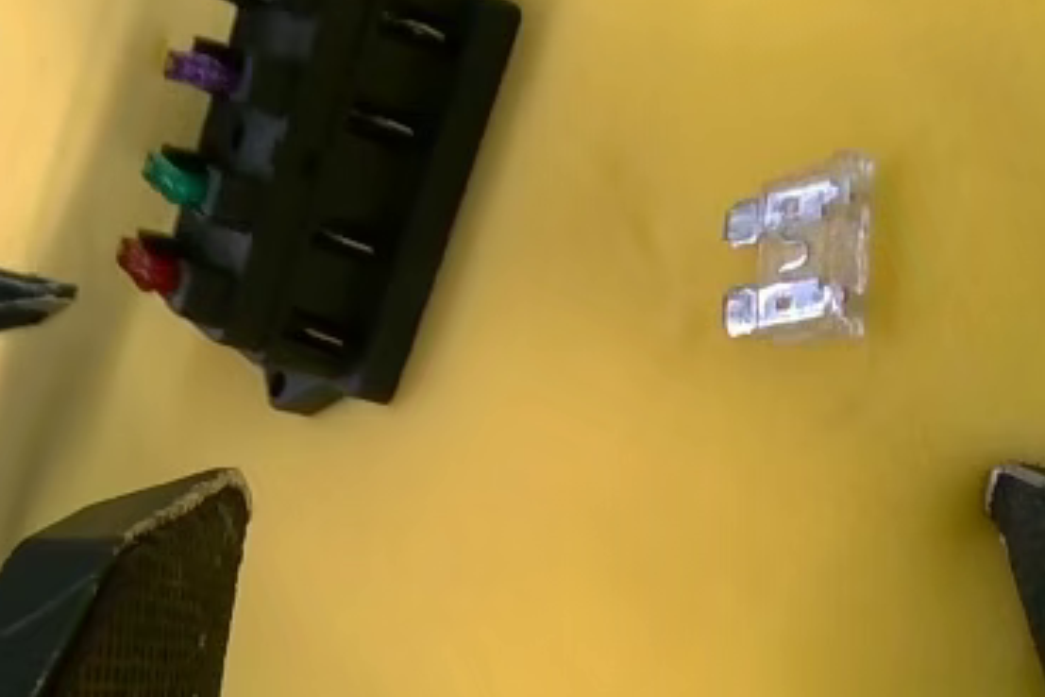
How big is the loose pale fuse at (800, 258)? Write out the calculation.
Real span ≈ 1.8 cm
Edges: (800, 177), (800, 341)
Apparent span = 341 - 177 = 164 px
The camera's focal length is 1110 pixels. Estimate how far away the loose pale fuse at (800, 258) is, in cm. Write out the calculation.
Depth = focal length × real span / apparent span = 1110 × 1.8 / 164 = 12.2 cm
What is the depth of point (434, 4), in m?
0.161
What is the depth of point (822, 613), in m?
0.110
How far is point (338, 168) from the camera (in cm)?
16.3
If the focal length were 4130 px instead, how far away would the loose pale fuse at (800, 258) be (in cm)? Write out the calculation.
Depth = focal length × real span / apparent span = 4130 × 1.8 / 164 = 45.3 cm
